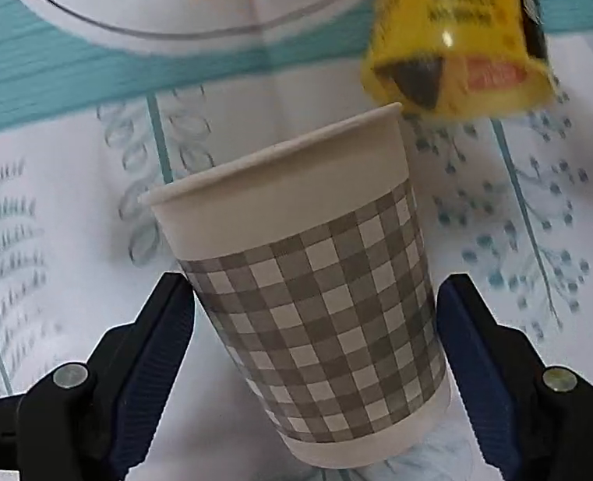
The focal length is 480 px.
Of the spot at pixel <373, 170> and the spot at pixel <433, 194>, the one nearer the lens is the spot at pixel <373, 170>.
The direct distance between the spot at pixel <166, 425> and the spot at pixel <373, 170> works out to 120 mm.
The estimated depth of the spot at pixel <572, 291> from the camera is 184 mm.
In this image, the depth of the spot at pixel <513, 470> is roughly 69 mm.
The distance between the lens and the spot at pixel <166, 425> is 159 mm.
